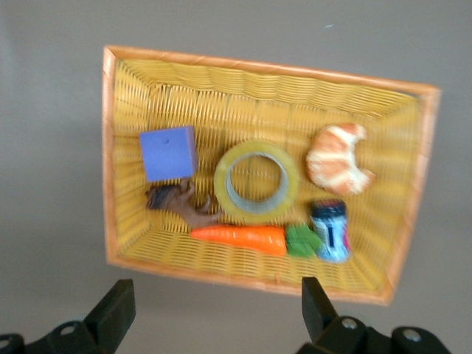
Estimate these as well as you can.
<question>The tray located at (257, 67): how far above or below the gripper axis, as the wrist camera sees it?</question>
<answer>16.6 centimetres up</answer>
<question>distance left right from fingers to the tray located at (257, 67)?</question>
<answer>3.5 centimetres right</answer>
<question>From the tips of the fingers, how far forward along the approach axis is the tray located at (257, 67)?</question>
<answer>17.9 centimetres</answer>
